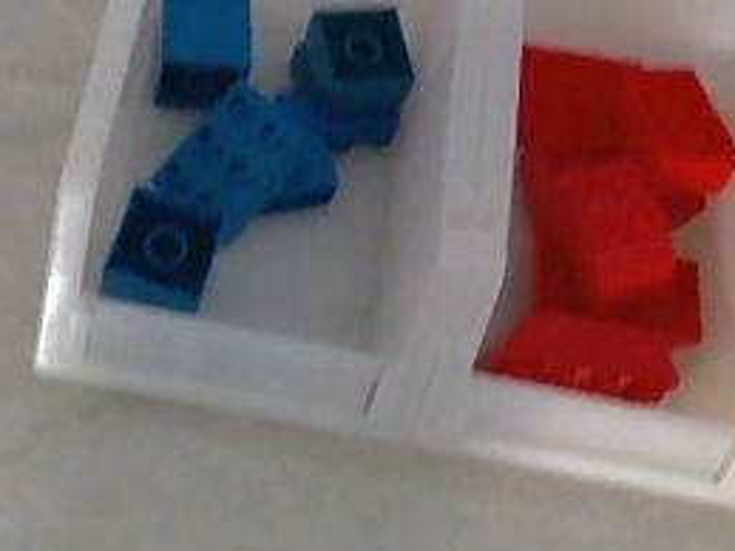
> The spot at pixel (x=61, y=336) is how far from the spot at pixel (x=117, y=444), in inches? Roughly is fine. Just the number.
2
> Tell me how far into the scene the spot at pixel (x=591, y=370) sits, measured from the camera. [inches] Roughly is fine. Just the number.
15
> Estimate the true distance between the spot at pixel (x=217, y=498) and the spot at pixel (x=100, y=140). [inches] Roughly is fine. Just the number.
5
> Estimate the camera's range to the spot at pixel (x=444, y=44). [inches] Roughly is fine. Just the number.
15
